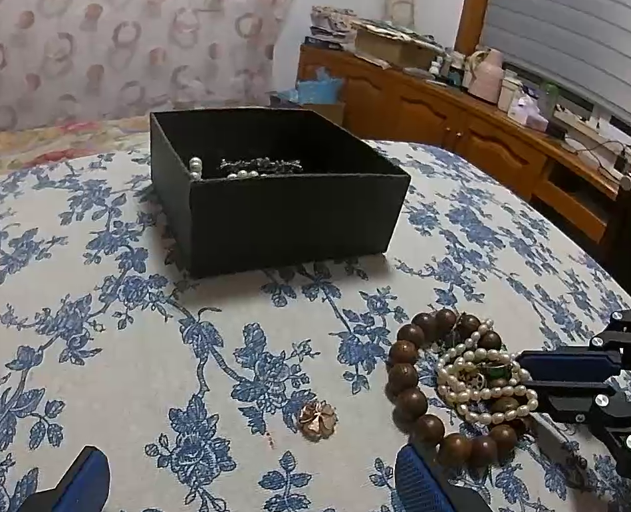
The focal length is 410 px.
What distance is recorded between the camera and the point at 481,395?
0.17 metres

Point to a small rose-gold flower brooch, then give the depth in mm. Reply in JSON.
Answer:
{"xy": [318, 416], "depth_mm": 150}

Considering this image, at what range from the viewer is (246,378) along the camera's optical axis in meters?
0.16

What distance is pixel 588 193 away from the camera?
1.19 meters

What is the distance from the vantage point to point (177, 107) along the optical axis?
6.520 feet

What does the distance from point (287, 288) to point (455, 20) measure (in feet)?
7.04

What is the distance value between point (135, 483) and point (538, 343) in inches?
9.30

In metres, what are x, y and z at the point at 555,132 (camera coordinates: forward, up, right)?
(1.451, 0.561, 1.008)

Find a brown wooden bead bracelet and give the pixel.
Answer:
[411, 400]

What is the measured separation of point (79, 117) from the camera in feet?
5.64

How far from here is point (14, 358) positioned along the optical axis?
0.458ft

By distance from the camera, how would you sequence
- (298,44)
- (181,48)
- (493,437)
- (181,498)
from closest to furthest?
1. (181,498)
2. (493,437)
3. (181,48)
4. (298,44)

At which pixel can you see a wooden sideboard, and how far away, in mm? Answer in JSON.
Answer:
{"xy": [487, 134], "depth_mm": 1381}

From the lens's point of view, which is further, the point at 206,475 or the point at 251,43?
the point at 251,43

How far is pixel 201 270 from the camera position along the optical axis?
0.668ft

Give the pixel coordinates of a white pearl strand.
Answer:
(487, 383)

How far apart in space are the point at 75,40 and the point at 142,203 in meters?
1.86

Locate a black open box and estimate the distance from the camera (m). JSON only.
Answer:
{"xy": [294, 220], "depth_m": 0.213}

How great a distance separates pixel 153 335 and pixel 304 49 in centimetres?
234.9

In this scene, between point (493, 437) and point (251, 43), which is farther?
point (251, 43)

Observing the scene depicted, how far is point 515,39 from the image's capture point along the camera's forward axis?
5.247 ft

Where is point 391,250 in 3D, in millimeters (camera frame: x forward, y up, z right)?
(273, 5, 51)
